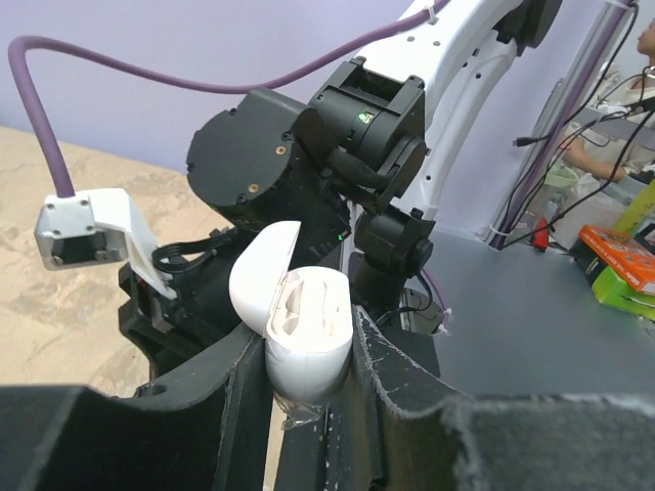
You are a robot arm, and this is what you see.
**Question:** Pixel (123, 229) to the charging case at pixel (306, 343), how far? Answer in a sentence.
**Answer:** As the crow flies, pixel (123, 229) to the charging case at pixel (306, 343) is 150 millimeters.

**Question:** Is the distance from the camera to pixel (464, 25) greater than the distance to the charging case at pixel (306, 343)? (yes/no)
**Answer:** yes

**Question:** Please give distance of pixel (464, 25) from the lid at pixel (261, 272). Answer in a sentence.
**Answer:** distance from pixel (464, 25) to the lid at pixel (261, 272) is roughly 265 millimeters

**Question:** What distance is the lid at pixel (261, 272) from the camera at? Answer in a sentence.
**Answer:** The estimated depth of the lid at pixel (261, 272) from the camera is 109 millimeters.

**Question:** Please determine how far apart pixel (208, 294) and pixel (575, 147) are. Answer in a sentence.
**Answer:** The vector from pixel (208, 294) to pixel (575, 147) has a length of 759 millimeters.

**Question:** Check if pixel (134, 240) is closer to camera than pixel (575, 147). (yes/no)
**Answer:** yes

**Question:** Is pixel (616, 311) nearer to the point the photo was taken from than pixel (123, 229)? (yes/no)
**Answer:** no

